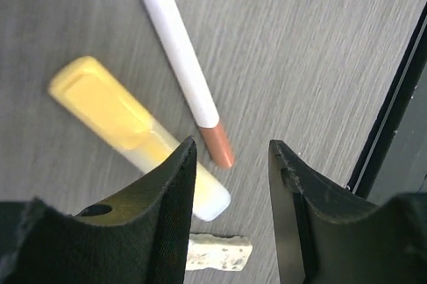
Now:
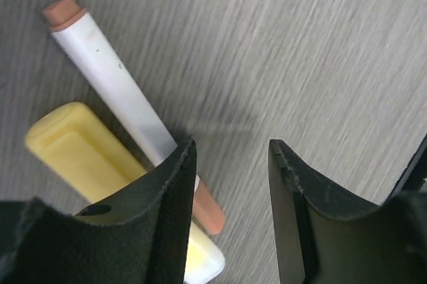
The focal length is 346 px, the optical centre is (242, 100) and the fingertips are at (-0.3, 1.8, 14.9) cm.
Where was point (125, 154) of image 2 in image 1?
[133, 100]
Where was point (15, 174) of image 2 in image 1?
[43, 121]
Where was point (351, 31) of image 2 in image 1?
out of view
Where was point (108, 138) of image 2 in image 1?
[118, 86]
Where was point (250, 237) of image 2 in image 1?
[244, 184]
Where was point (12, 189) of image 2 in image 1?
[41, 134]
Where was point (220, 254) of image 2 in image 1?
[225, 190]
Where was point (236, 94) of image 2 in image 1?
[223, 47]
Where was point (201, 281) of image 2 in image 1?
[209, 216]
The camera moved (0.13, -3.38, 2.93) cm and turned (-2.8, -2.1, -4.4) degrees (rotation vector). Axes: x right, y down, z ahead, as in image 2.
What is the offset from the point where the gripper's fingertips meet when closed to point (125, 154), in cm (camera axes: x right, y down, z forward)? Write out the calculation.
Same point in image 1: (133, 100)
Lens distortion: small
With the camera's turn undone = (133, 100) rotated by (2.8, 2.1, 4.4) degrees = (148, 75)
Shift in y = 75 - 154 = -79 px
Pixels from centre = 75 - 100 = -25 px
Depth = (focal length · move down - pixels from centre · move ahead) / shift = (346 · (-3.38) - (-25) · 2.93) / (-79) = (-1169.48 - (-73.25)) / (-79) = -1096.23 / (-79) = 13.9 cm
Right of the camera = (x - centre x) · depth / focal length = (125 - 242) · 13.9 / 346 = -4.7 cm
Down from the camera = (y - centre y) · depth / focal length = (154 - 100) · 13.9 / 346 = 2.2 cm
From the fingertips = (right, down, depth) - fingertips = (-4.7, 2.2, 13.9) - (-0.3, 1.8, 14.9) = (-4.4, 0.4, -1.0) cm
Between the fingers? maybe
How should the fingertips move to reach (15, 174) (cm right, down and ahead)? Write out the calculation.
Same point in image 1: (43, 121)
Lens distortion: small
With the camera's turn undone = (43, 121) rotated by (2.8, 2.1, 4.4) degrees = (59, 89)
Shift in y = 89 - 174 = -85 px
Pixels from centre = 89 - 100 = -11 px
Depth = (focal length · move down - pixels from centre · move ahead) / shift = (346 · (-3.38) - (-11) · 2.93) / (-85) = (-1169.48 - (-32.23)) / (-85) = -1137.25 / (-85) = 13.4 cm
Right of the camera = (x - centre x) · depth / focal length = (15 - 242) · 13.4 / 346 = -8.8 cm
Down from the camera = (y - centre y) · depth / focal length = (174 - 100) · 13.4 / 346 = 2.9 cm
From the fingertips = (right, down, depth) - fingertips = (-8.8, 2.9, 13.4) - (-0.3, 1.8, 14.9) = (-8.5, 1.1, -1.5) cm
Between the fingers? no
